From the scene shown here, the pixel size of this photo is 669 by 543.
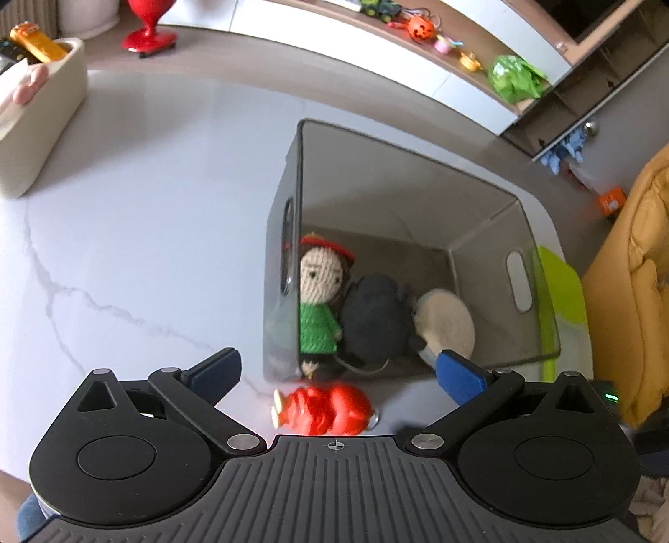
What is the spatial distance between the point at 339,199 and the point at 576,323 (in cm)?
60.5

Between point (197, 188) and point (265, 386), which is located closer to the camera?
point (265, 386)

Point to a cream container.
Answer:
(37,112)

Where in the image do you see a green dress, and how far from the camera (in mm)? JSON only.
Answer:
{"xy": [320, 301], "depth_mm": 287}

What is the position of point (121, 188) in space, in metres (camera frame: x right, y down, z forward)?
(-0.253, -0.104, 0.298)

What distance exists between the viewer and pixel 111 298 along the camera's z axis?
25.8 centimetres

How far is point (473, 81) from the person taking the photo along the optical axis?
1360mm

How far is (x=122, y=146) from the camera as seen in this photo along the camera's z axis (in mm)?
315

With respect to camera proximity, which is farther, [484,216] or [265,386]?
[484,216]

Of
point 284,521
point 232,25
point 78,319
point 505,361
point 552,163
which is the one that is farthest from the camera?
point 552,163

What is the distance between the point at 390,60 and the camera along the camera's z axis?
130.1 cm

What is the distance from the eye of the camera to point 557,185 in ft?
6.473

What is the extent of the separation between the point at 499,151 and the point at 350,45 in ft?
3.600

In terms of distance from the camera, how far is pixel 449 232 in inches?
16.55

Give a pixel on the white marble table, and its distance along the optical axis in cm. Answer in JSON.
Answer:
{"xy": [146, 233], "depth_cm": 29.6}

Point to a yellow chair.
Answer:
[640,293]

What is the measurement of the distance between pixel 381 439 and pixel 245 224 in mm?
323

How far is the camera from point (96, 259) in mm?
263

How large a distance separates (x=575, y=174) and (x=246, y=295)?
3252 millimetres

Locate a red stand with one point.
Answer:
[148, 24]

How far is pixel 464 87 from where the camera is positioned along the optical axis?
1.399 meters

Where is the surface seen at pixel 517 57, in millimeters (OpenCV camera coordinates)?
(1022, -1224, 1199)

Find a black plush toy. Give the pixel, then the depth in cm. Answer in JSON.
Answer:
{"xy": [376, 322], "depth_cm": 29.2}
